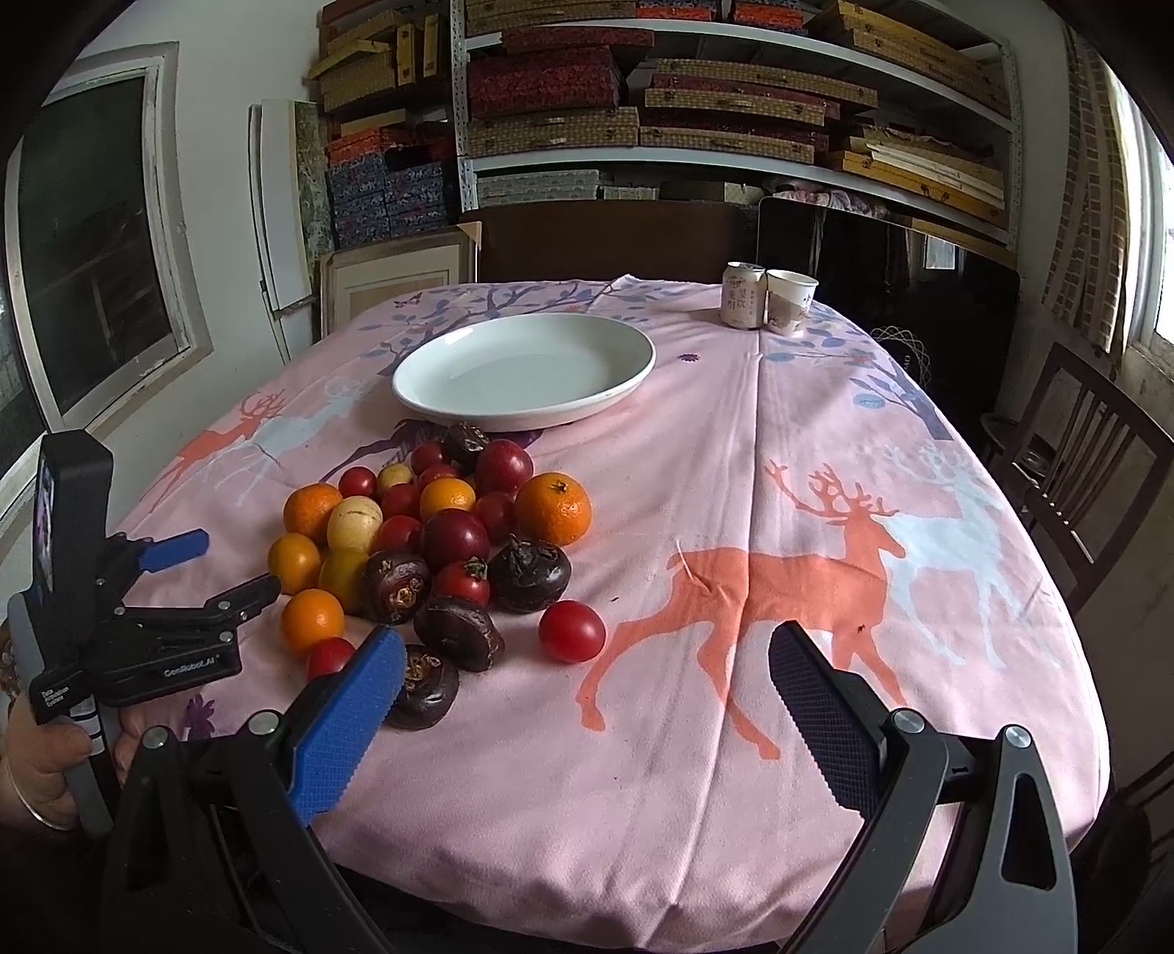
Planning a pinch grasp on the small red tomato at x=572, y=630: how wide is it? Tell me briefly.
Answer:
Somewhere near 3.1cm.
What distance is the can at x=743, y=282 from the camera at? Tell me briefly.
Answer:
Roughly 54.0cm from the viewpoint.
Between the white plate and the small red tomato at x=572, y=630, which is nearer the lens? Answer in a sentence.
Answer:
The small red tomato is closer to the camera.
